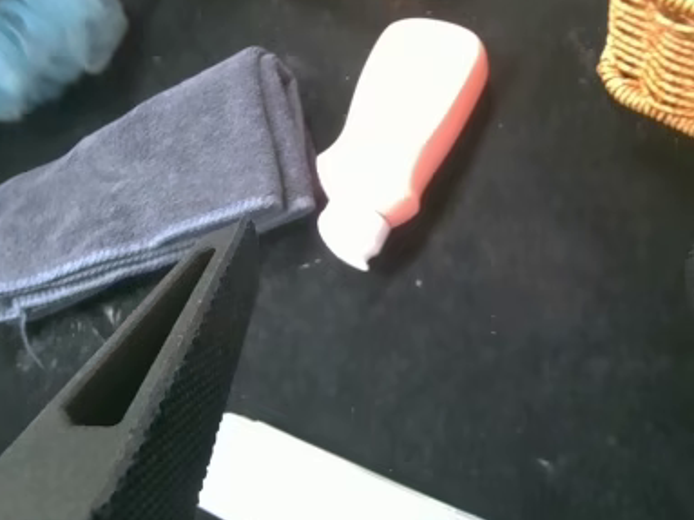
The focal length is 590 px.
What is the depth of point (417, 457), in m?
0.221
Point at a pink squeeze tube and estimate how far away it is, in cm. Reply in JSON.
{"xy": [426, 67], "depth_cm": 25.7}
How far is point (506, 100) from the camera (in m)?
0.272
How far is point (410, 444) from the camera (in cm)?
22.4
